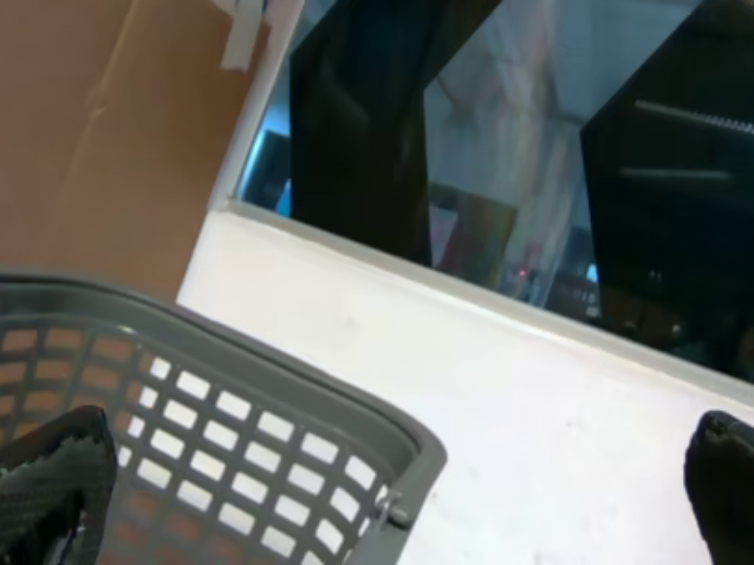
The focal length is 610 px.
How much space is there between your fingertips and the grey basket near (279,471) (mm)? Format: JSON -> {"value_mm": 360}
